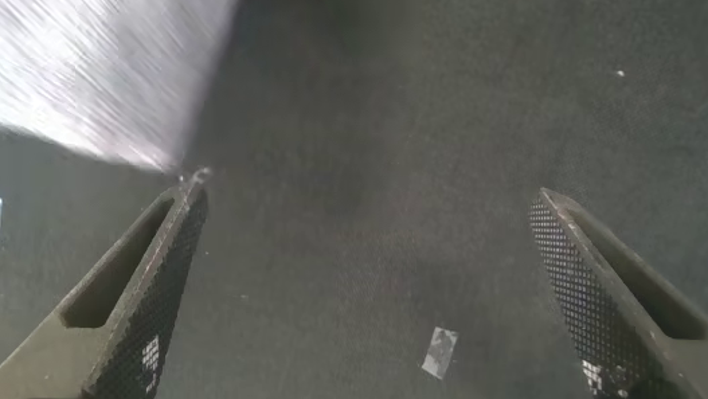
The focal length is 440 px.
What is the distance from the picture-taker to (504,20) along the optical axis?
0.231 metres

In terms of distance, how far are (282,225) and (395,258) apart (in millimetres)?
69

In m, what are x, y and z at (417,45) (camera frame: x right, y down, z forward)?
(0.033, -0.082, 0.237)

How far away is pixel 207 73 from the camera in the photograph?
0.820 feet

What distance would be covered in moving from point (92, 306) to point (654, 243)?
0.840 feet

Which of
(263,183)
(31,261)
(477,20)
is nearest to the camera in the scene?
(477,20)

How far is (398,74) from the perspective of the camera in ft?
0.787

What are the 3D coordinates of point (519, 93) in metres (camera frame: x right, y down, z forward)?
(0.085, -0.055, 0.233)

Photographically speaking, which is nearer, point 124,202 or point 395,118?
point 395,118

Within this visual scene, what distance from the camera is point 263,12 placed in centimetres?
24.4

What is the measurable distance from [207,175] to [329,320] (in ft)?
0.375

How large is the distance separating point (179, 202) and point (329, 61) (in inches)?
6.20

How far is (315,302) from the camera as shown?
0.261m

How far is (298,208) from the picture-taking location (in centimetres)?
25.4

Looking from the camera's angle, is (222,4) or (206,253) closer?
(222,4)

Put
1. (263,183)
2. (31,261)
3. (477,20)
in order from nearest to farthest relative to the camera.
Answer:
(477,20) < (263,183) < (31,261)

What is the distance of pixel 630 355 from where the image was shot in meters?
0.083

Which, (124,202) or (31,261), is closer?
(124,202)

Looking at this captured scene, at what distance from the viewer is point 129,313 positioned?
78 millimetres

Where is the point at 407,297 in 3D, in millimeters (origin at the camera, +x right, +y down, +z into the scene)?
(31, 57, 254)

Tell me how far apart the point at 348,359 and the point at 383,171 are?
4.59 inches

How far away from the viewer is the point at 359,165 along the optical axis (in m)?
0.248

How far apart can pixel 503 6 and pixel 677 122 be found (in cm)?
10.4
